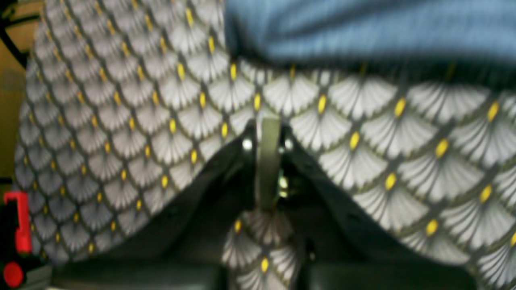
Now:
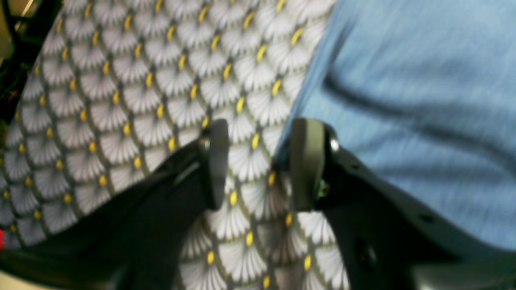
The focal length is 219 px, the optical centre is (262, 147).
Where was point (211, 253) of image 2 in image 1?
[192, 156]
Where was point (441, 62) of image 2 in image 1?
out of view
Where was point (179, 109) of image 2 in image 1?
[139, 41]
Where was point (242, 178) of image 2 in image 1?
[204, 81]
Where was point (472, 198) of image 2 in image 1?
[447, 15]
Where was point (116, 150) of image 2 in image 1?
[99, 95]
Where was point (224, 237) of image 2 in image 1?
[200, 139]
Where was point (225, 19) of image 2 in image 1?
out of view
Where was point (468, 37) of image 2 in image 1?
out of view
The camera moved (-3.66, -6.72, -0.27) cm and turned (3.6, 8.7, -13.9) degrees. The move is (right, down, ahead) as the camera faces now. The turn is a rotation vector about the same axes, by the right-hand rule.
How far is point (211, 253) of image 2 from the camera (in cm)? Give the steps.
In image 1: (192, 156)
Lens distortion: small
Without the rotation = (192, 156) rotated by (-3.6, -8.7, 13.9) degrees = (151, 148)
Disparity in y = 148 - 253 = -105 px
Pixels from centre = 148 - 147 = 1 px
Depth = (focal length · move down - pixels from centre · move ahead) / disparity = (219 · (-6.72) - 1 · (-0.27)) / (-105) = (-1471.68 - (-0.27)) / (-105) = -1471.41 / (-105) = 14.0 cm
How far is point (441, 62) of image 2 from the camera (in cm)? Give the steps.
In image 1: out of view, so can't triangulate
Depth by eye ≈ 14.4 cm
